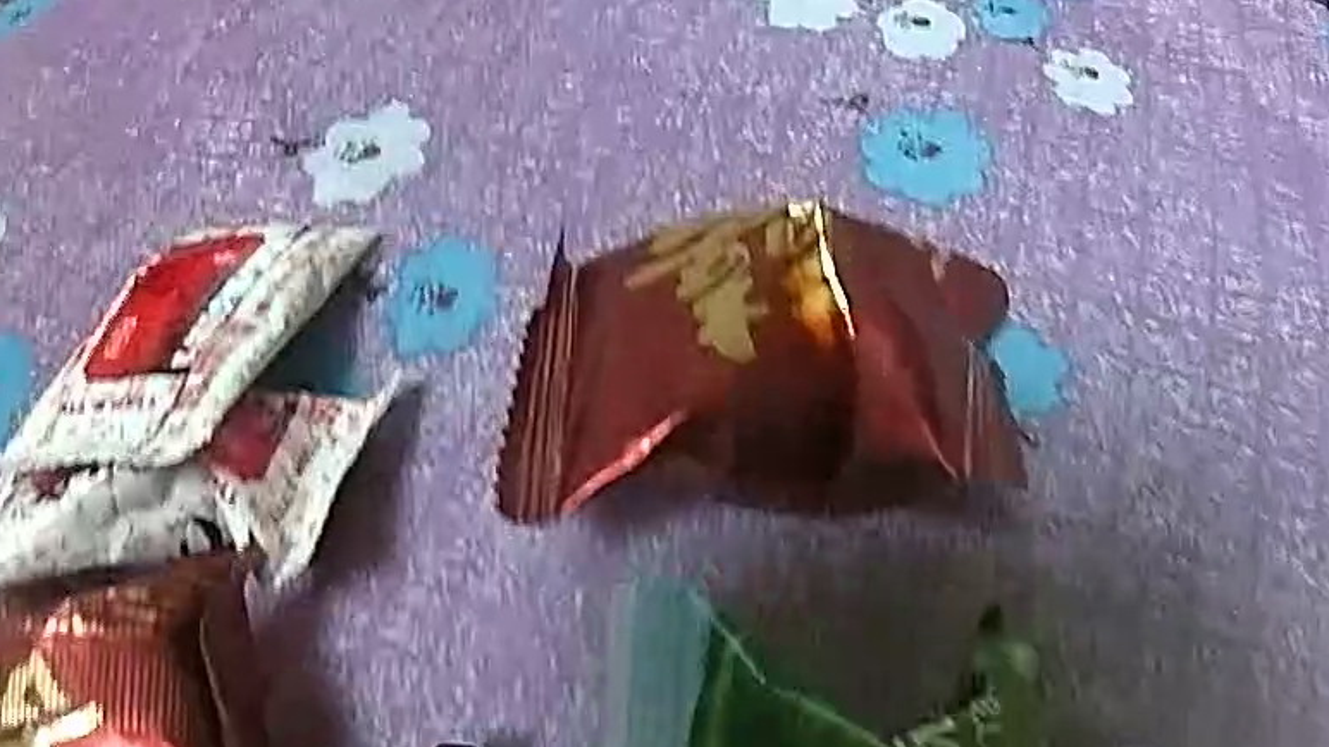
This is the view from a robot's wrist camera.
Cutting away the image from the bottom up, is the dark red packet @ [114, 703] gone before the red snack packet @ [792, 353]?

Yes

In image coordinates where y increases downward, which object has the bigger y value: the dark red packet @ [114, 703] or the red snack packet @ [792, 353]?

The dark red packet

A curtain drawn across the picture starting from the left side would cover which first, the dark red packet @ [114, 703] or the red snack packet @ [792, 353]?

The dark red packet

